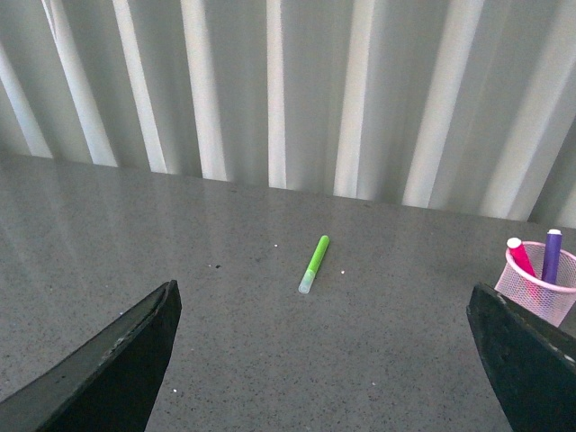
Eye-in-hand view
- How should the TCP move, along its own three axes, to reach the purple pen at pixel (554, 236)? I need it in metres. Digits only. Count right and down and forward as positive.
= [0.305, 0.155, 0.275]
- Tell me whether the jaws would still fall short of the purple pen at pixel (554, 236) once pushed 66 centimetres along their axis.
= No
